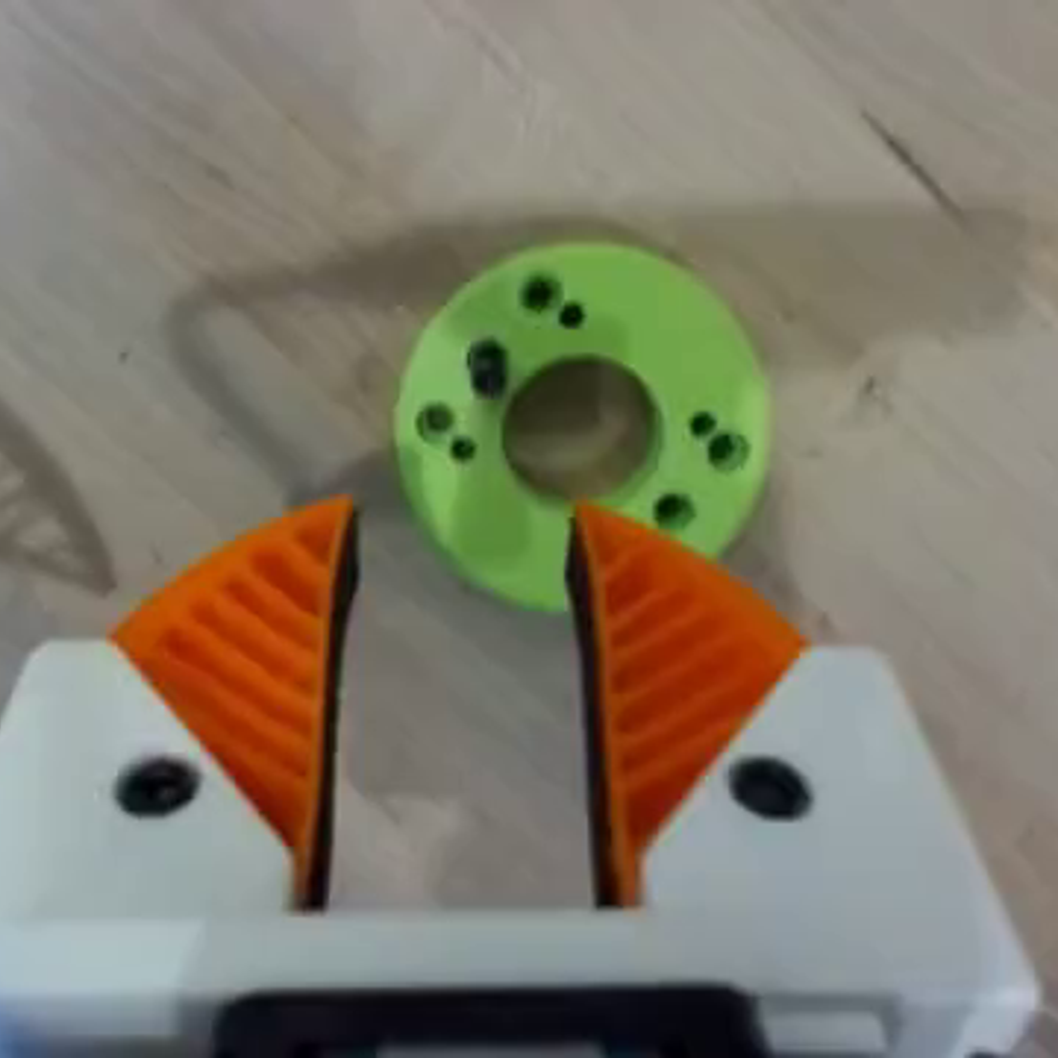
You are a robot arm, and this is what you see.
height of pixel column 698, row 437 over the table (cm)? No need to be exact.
2
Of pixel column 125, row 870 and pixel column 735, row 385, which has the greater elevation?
pixel column 125, row 870
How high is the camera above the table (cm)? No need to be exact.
27
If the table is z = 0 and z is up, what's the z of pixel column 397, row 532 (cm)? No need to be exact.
0
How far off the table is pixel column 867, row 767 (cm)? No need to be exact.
18
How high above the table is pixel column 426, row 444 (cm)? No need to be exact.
2
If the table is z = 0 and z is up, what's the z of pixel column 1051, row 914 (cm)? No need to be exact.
0
